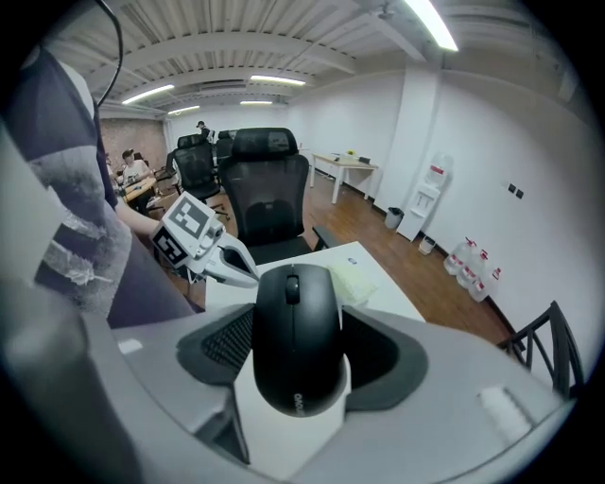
depth order the point at (347, 220) vs the point at (235, 290) - farther = point at (347, 220)
farther from lens, the mouse at pixel (295, 351) or the point at (330, 109) = point at (330, 109)
the point at (409, 291) vs the point at (325, 257) depth delta (metres) = 0.69
sensor-to-point at (357, 170) distance (metres) = 2.93
the point at (269, 113) z-depth (metres) = 4.23
est. distance the point at (235, 290) to the mouse at pixel (295, 351) (metres) = 0.38
Euclidean the point at (409, 291)–the point at (347, 220) (metres) = 1.36
